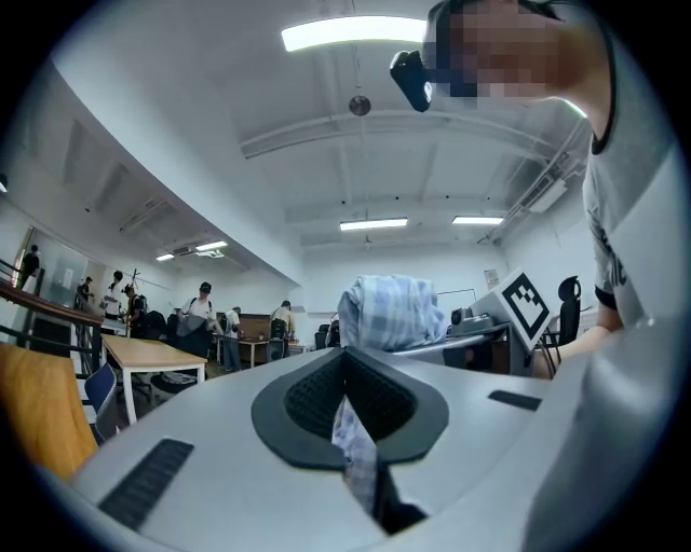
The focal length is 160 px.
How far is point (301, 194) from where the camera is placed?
2.700 m

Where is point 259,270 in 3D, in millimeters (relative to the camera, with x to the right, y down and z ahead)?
(-2309, -53, 4187)

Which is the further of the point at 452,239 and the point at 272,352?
the point at 452,239

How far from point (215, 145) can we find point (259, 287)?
3.438m

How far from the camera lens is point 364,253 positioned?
3.973 meters

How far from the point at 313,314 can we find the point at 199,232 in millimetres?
3596

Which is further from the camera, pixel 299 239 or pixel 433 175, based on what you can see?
pixel 299 239

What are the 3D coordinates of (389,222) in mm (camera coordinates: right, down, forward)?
(760, -826, 2594)

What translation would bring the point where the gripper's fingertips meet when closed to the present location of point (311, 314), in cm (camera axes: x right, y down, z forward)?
(-76.5, 94.7, 361.3)

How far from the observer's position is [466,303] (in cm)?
314.2

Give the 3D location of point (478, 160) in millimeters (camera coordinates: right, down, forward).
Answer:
(2195, -1824, 1863)

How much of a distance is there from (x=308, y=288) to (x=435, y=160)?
142.14 inches

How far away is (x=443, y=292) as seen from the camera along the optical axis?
336.9cm

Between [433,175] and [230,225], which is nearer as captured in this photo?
[230,225]

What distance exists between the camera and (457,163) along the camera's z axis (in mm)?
2003

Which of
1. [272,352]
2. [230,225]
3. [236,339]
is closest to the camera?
[230,225]

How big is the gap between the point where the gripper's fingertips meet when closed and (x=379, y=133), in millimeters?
2356

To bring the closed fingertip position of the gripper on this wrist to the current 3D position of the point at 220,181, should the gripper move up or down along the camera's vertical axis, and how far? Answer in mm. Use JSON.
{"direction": "up", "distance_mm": 1078}

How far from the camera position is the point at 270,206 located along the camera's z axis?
251.6cm

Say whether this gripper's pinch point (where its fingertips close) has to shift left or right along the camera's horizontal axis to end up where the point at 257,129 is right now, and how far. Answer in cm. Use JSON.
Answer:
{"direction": "left", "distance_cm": 111.0}

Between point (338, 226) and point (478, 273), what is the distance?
3.768 m

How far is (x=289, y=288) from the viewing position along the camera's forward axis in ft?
12.581

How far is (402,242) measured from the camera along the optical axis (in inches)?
142.40

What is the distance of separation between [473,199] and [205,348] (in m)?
5.094

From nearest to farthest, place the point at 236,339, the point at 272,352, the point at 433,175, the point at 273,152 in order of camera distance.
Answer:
1. the point at 273,152
2. the point at 433,175
3. the point at 272,352
4. the point at 236,339

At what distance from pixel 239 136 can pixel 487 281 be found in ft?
19.150

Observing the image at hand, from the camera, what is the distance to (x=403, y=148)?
74.66 inches
